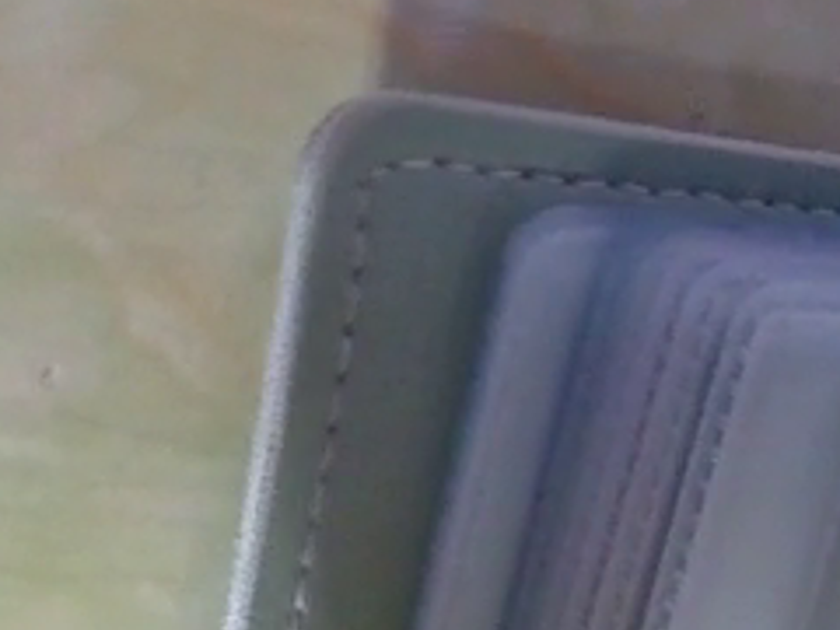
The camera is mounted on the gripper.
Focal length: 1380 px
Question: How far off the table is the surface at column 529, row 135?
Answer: It's 0.0 centimetres up.

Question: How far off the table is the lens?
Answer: The camera is at 7.5 centimetres.

